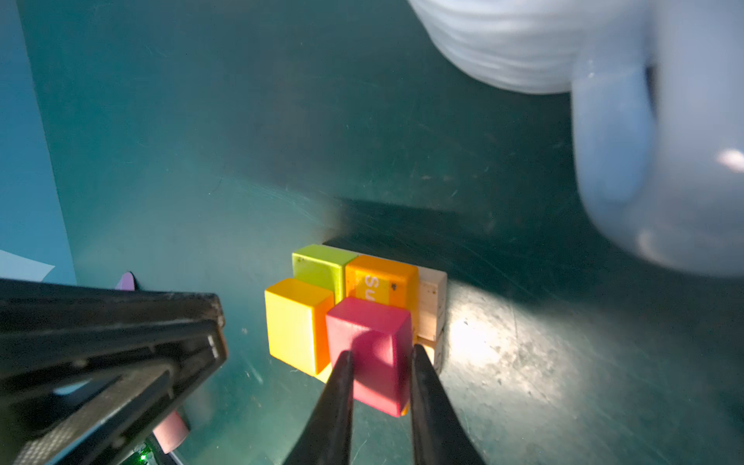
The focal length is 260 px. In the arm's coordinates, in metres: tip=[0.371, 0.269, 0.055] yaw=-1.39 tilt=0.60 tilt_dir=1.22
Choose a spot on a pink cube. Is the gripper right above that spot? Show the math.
Pink cube: pixel (370, 338)
Where the gripper would land: (371, 362)
Offset right in the picture ≈ 0.002 m
Offset up in the picture ≈ 0.013 m
Picture right, in the arm's axes = (cos(yaw), sin(yaw)) = (cos(-1.39), sin(-1.39)) = (0.180, -0.984)
Picture up, in the arm's axes = (-sin(yaw), cos(yaw)) = (0.984, 0.180)
Move = offset right × picture right + offset up × picture up = 0.002 × (0.180, -0.984) + 0.013 × (0.984, 0.180) = (0.013, 0.000) m
Target = tip + move = (0.371, 0.269) + (0.013, 0.000) = (0.384, 0.269) m
Length of the move = √(0.013² + 0.000²) = 0.013 m
Lined up (within 0.02 m)? 0.013 < 0.02, so yes
